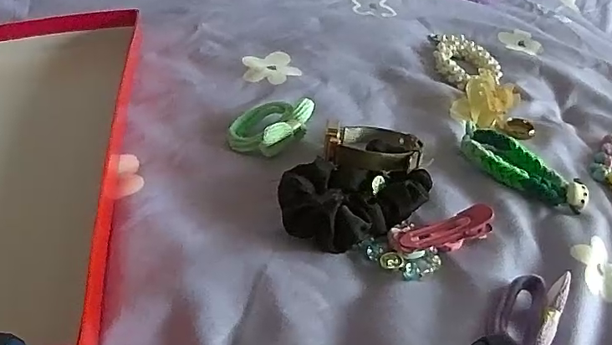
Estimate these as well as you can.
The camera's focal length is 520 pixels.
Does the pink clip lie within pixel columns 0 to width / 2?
no
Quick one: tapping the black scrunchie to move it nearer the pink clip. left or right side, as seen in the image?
left
